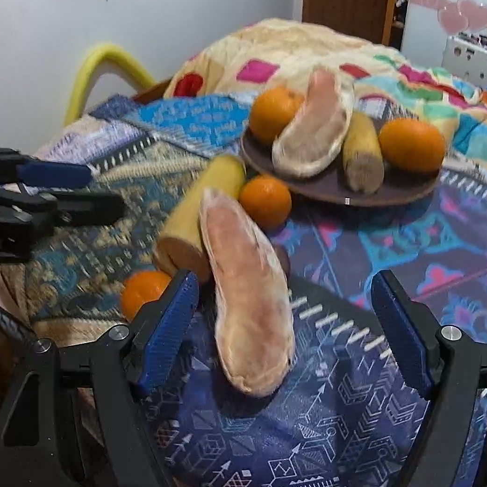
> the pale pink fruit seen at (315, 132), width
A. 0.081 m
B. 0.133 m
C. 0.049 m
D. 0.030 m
C.
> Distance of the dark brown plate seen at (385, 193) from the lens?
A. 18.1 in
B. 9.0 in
B.
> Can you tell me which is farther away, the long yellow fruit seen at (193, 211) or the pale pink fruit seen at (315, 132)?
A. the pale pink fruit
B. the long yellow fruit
A.
